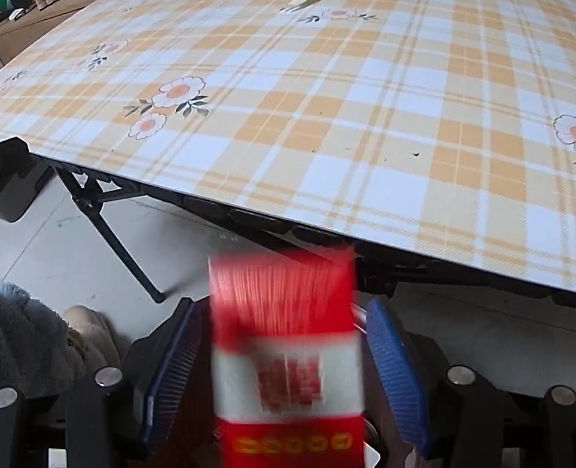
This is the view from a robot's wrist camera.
Q1. Which of these two is further from the camera: the surface at column 162, row 344, the surface at column 433, row 182?
A1. the surface at column 433, row 182

Q2. Distance of the surface at column 189, row 97 from camera < 6 inches? Yes or no?
A2. no

Q3. distance from the surface at column 256, row 106 to the surface at column 189, row 97?
A3. about 2.1 inches

